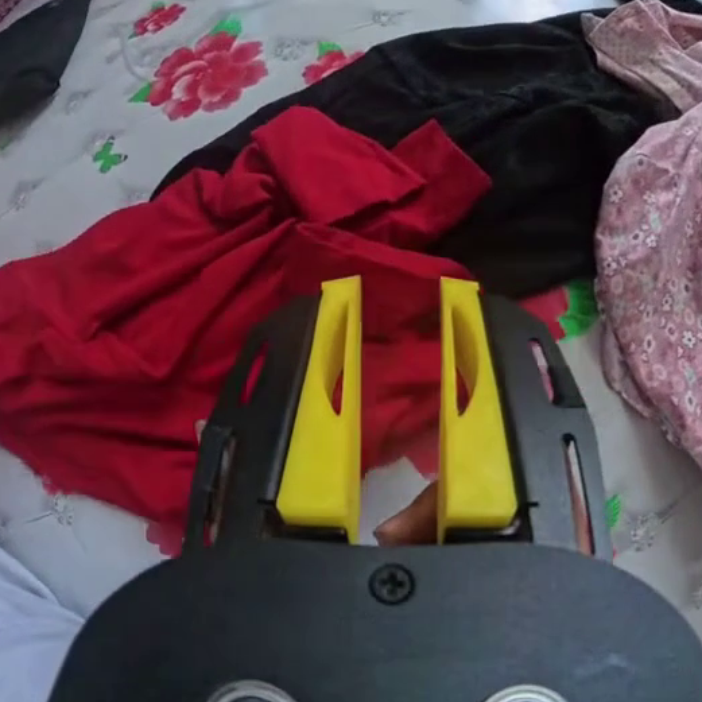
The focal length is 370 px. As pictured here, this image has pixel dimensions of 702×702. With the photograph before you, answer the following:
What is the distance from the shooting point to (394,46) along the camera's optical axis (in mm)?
277

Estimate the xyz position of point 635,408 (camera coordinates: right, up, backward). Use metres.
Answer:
(0.212, -0.051, -0.235)

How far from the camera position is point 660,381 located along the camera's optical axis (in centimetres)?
21.3

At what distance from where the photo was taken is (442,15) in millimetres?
300

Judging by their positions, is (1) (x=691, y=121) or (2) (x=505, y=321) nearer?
(2) (x=505, y=321)

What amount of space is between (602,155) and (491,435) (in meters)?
0.277

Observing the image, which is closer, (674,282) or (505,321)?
(505,321)

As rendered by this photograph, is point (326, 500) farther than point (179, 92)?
No

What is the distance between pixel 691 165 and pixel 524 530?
0.945 ft

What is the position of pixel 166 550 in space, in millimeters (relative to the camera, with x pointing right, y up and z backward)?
(-141, -156, -254)

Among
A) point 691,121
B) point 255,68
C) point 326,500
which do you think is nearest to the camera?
point 326,500

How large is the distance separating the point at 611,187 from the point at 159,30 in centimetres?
54.1

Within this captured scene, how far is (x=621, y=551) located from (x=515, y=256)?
9.55 inches

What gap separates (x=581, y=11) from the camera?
26.5 centimetres

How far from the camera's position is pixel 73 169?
309 millimetres

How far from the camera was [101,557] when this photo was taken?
0.255 m

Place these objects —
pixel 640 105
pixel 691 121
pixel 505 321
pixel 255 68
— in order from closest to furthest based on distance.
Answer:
pixel 505 321 → pixel 691 121 → pixel 640 105 → pixel 255 68

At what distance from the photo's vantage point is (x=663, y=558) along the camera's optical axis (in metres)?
0.218

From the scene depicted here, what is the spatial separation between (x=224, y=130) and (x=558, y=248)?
30.5 centimetres

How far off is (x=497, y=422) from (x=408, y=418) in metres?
0.169

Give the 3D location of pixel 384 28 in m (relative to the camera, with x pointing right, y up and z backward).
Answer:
(0.031, 0.336, -0.302)

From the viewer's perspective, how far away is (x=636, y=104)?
9.37 inches

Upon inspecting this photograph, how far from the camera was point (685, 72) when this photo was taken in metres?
0.209
